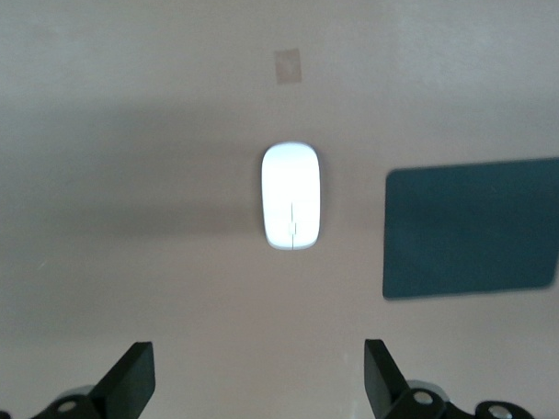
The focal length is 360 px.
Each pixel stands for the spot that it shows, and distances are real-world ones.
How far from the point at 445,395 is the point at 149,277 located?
42.6 cm

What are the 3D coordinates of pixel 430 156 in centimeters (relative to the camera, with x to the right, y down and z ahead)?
(15.9, -5.5, 37.1)

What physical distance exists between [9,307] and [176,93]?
331mm

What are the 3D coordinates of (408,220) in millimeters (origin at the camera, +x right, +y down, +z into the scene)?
(144, 13, 394)

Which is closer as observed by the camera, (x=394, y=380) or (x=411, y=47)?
(x=394, y=380)

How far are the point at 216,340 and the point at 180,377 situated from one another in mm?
78

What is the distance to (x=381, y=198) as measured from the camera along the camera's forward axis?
387mm

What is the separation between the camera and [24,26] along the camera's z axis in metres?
0.33

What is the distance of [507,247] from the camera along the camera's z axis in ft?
1.34

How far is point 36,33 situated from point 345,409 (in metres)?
0.56

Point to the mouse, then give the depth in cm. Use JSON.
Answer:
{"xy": [290, 195], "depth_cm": 36.7}

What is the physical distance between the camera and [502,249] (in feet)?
1.34

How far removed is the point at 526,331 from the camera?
449mm

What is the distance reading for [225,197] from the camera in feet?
1.26

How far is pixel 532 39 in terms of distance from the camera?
335 mm

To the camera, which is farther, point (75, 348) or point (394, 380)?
point (75, 348)

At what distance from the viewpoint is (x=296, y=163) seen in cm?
36.1

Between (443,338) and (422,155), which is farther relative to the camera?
(443,338)
